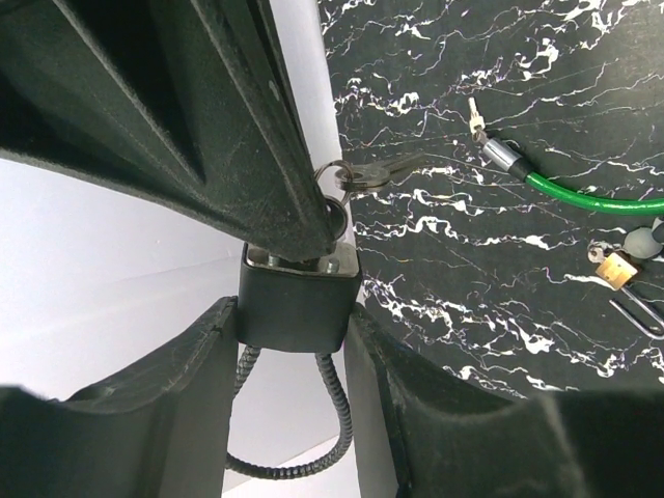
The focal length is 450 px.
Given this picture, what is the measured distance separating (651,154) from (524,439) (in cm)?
45.2

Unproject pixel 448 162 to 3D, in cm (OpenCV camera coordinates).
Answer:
(14.8, -11.1, 58.8)

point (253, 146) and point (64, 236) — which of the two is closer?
point (253, 146)

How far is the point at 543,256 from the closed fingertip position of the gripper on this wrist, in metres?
0.437

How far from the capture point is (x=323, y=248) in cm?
11.0

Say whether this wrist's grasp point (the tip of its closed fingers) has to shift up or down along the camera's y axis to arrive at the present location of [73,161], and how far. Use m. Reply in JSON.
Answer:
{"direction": "up", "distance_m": 0.038}

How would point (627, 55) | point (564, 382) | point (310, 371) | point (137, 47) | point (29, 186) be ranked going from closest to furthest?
point (137, 47) → point (627, 55) → point (564, 382) → point (29, 186) → point (310, 371)

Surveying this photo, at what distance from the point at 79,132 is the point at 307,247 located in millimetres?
56

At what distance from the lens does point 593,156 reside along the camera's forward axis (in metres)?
0.437

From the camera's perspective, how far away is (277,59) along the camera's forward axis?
0.275ft

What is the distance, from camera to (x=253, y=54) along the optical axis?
7.7 centimetres

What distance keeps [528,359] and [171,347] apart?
0.550 metres

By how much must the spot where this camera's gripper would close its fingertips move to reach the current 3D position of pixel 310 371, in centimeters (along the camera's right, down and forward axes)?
(-2.6, 20.8, 67.8)

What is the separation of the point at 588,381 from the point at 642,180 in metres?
0.222

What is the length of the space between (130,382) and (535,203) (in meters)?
0.500

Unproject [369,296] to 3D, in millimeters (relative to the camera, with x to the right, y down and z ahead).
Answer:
(67, 86, 823)

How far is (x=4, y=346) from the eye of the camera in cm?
56.5

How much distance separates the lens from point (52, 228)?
581 millimetres

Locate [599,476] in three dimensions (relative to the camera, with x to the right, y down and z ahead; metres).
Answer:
(0.018, 0.015, 0.031)

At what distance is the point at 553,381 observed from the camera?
54.2cm

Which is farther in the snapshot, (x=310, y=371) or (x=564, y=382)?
(x=310, y=371)

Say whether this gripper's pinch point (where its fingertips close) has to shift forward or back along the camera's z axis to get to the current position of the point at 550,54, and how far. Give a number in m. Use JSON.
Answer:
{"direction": "forward", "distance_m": 0.297}

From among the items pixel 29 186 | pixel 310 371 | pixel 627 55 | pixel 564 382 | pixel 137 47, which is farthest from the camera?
pixel 310 371

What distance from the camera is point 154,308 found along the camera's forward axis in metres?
0.663

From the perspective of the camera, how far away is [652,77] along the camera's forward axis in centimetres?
38.4

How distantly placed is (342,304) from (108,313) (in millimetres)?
609
